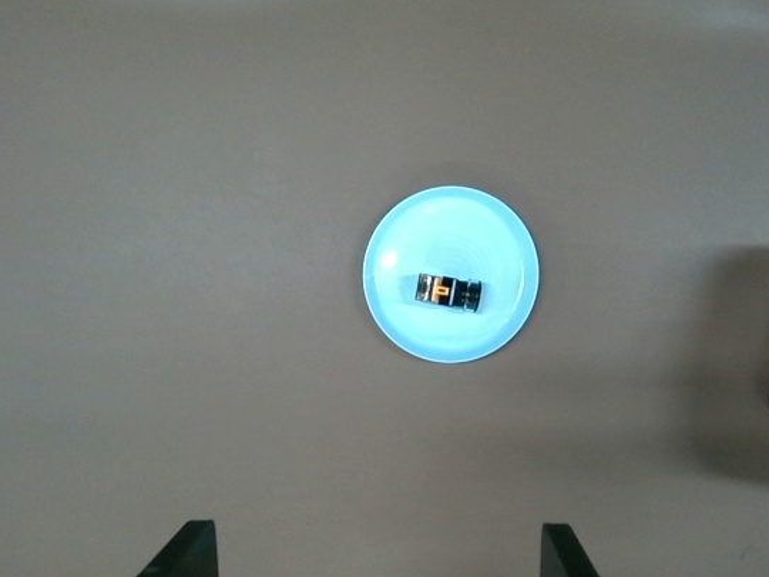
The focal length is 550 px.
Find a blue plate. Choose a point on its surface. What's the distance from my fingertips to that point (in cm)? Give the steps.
Where the fingertips would meet: pixel (378, 553), depth: about 16.4 cm
Blue plate: pixel (460, 232), depth: about 59.1 cm
Ahead = object depth - fingertip depth = 59.1 - 16.4 = 42.7 cm
Right of the fingertips: about 6.1 cm
Down from the fingertips: about -18.2 cm
Total distance = sqrt(ahead^2 + right^2 + down^2) = sqrt(42.7^2 + 6.1^2 + (-18.2)^2) = 46.8 cm
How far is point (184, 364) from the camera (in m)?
0.619
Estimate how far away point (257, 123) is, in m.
0.594
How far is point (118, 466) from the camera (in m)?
0.632
